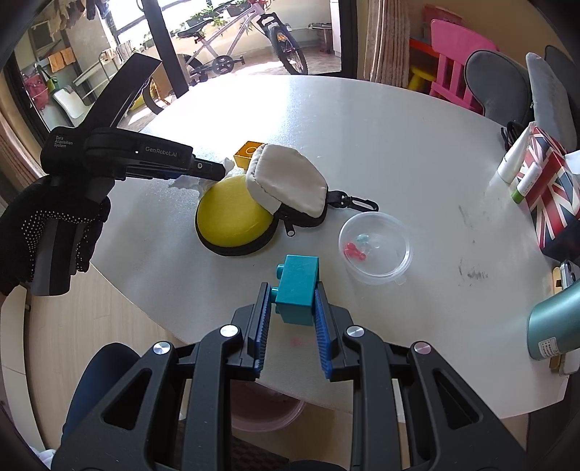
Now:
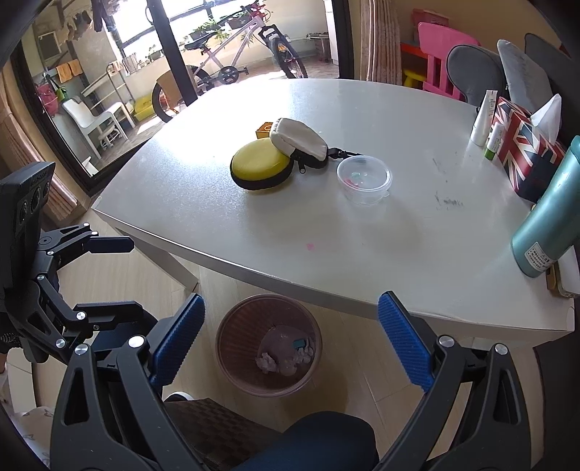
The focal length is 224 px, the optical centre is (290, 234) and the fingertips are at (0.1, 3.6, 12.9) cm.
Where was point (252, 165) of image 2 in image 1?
[222, 223]
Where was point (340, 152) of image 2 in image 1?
[344, 198]
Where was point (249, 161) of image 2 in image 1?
[218, 217]
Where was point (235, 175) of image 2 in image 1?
[201, 233]
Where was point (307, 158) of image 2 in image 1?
[297, 216]
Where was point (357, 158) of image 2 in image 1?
[368, 218]
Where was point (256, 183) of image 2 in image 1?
[228, 250]
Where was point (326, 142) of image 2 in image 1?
[325, 182]
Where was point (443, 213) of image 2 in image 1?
[465, 292]
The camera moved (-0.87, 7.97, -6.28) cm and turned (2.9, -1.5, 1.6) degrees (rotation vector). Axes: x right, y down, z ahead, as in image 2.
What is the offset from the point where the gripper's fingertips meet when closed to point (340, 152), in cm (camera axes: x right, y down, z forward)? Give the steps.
Match in image 1: (344, 198)
Lens distortion: too large to triangulate
Depth by eye ≈ 26.6 cm
Right of the camera ≈ 6.4 cm
Down from the camera ≈ -10.5 cm
From the fingertips = (right, down, depth) - fingertips = (6.4, -10.5, 26.6) - (0.1, 3.6, 12.9) = (6.3, -14.1, 13.7) cm
Between the fingers? no
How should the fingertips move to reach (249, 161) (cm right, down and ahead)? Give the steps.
Match in image 1: (218, 217)
Lens distortion: small
Without the rotation = (218, 217) rotated by (-2.9, 1.5, -1.6) degrees = (224, 230)
Disparity in y = 230 - 161 = 69 px
Pixels from centre = 230 - 234 = -4 px
Depth = (focal length · move down - pixels from centre · move ahead) / disparity = (224 · 7.97 - (-4) · (-6.28)) / 69 = (1785.28 - 25.12) / 69 = 1760.16 / 69 = 25.5 cm
Right of the camera ≈ -4.8 cm
Down from the camera ≈ -8.8 cm
From the fingertips = (right, down, depth) - fingertips = (-4.8, -8.8, 25.5) - (0.1, 3.6, 12.9) = (-4.9, -12.4, 12.6) cm
Between the fingers? no
